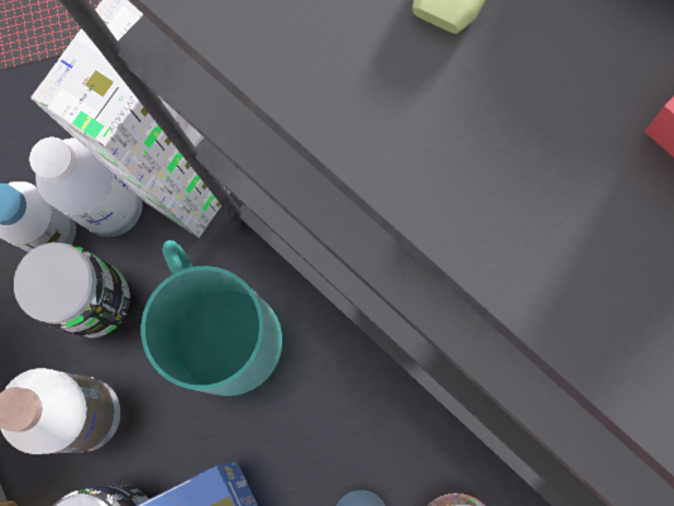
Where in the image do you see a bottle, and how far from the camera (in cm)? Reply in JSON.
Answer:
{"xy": [25, 216], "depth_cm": 76.6}

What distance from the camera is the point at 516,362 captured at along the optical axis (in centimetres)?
43.6

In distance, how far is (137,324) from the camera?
83.4 centimetres

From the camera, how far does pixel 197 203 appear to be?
0.79 meters

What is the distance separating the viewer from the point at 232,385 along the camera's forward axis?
73.0cm

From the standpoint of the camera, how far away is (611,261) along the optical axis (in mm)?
262

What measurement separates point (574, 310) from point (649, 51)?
74mm

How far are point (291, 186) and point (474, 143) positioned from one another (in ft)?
0.64

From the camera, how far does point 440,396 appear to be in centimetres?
79.0

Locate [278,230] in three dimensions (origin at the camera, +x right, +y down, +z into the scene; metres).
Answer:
(-0.037, -0.014, 0.638)

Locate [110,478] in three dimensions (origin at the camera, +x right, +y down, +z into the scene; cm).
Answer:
(-18.5, 18.4, 81.2)

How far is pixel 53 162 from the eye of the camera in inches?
27.84

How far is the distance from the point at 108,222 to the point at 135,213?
0.127 feet

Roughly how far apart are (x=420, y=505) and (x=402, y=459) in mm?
38

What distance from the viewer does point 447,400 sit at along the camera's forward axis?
789 millimetres
